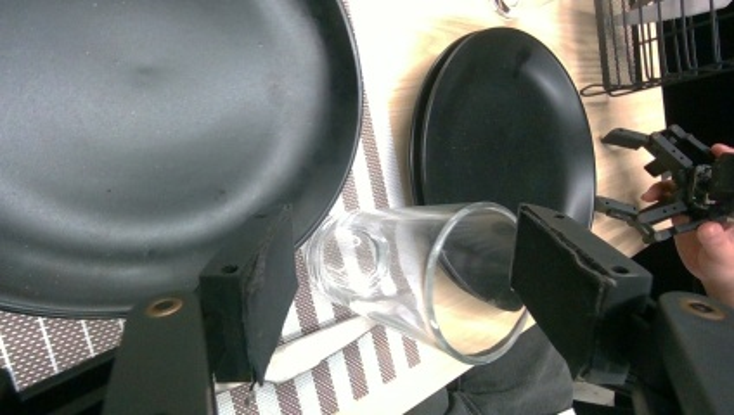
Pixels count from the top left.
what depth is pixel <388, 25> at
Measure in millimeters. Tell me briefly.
In camera coordinates, pixel <388, 25> has a depth of 258 mm.
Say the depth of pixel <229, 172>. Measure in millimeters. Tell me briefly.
In camera coordinates, pixel <229, 172> has a depth of 190 mm.
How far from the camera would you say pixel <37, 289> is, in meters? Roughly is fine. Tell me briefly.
The distance from the camera to pixel <37, 289> is 0.14 m.
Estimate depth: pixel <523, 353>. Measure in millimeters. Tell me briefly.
Relative to the camera, pixel <523, 353> sits at a depth of 446 mm.
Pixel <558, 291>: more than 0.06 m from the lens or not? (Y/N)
Y
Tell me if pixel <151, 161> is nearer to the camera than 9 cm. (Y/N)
N
